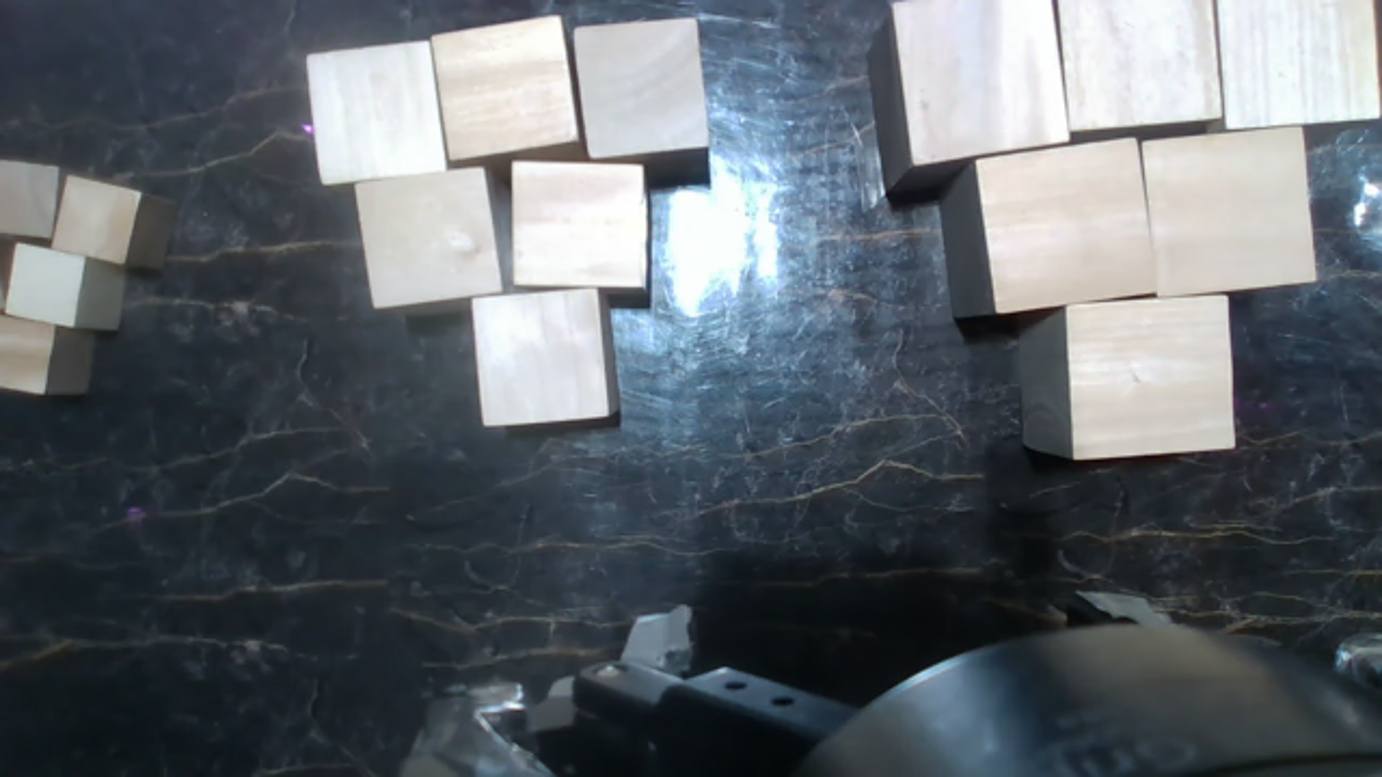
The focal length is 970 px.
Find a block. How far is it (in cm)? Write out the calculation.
Position in the image: (1126, 363)
Edge pixels: (1121, 303), (1131, 456)
Span in the image = sqrt((1131 - 1121)^2 + (456 - 303)^2) = 153 px
Physical span: about 5.7 cm
Distance = focal length * physical span / span in the image = 970 * 5.7 / 153 = 36.1 cm
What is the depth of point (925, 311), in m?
0.424
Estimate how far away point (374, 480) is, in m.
0.427
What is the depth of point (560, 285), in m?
0.377
